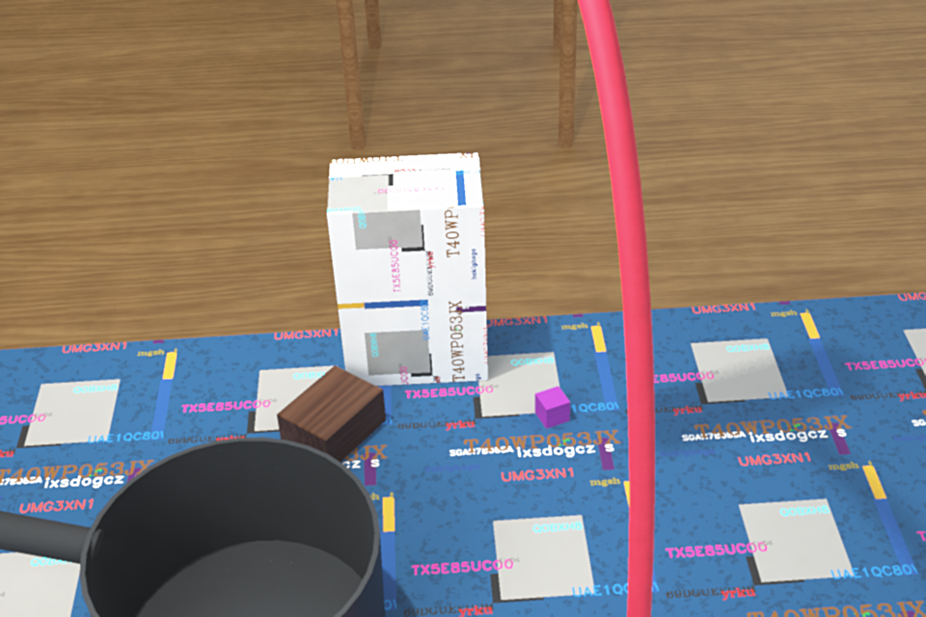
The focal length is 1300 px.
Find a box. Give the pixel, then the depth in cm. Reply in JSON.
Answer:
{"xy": [410, 267], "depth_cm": 91.2}

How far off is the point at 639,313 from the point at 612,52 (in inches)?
4.39

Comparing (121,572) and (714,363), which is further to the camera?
(714,363)

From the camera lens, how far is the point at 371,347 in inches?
37.68

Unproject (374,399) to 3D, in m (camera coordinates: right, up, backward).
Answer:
(-0.063, -0.065, -0.928)

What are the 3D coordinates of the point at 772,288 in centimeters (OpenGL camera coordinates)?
(48.3, 3.1, -204.0)

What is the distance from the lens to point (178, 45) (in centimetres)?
271.5

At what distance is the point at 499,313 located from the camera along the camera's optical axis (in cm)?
201.3

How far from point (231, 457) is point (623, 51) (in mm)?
1980

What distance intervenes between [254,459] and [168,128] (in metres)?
1.753

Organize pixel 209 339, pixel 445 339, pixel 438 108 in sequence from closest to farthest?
pixel 445 339
pixel 209 339
pixel 438 108

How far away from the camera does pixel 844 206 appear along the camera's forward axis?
2203 millimetres

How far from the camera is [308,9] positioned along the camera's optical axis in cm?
282.6

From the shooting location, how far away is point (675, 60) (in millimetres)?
2605

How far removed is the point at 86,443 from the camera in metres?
0.944

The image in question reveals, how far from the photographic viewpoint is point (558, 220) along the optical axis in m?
2.197

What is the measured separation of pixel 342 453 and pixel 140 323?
3.869 ft

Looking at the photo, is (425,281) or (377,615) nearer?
(377,615)
